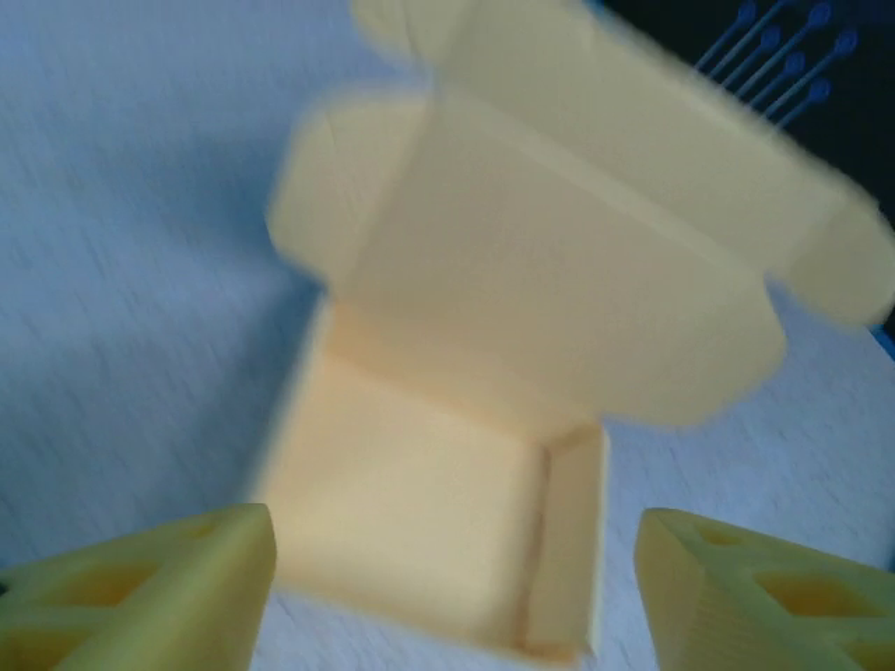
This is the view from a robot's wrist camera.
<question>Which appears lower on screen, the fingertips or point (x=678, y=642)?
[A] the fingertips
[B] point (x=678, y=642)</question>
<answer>B</answer>
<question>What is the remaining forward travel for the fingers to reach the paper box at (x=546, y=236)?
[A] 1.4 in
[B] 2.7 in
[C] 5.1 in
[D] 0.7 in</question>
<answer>C</answer>
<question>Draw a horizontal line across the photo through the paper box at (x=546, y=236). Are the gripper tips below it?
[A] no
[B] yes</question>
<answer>B</answer>
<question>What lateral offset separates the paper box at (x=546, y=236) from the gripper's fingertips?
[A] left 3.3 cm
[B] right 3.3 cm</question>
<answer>B</answer>
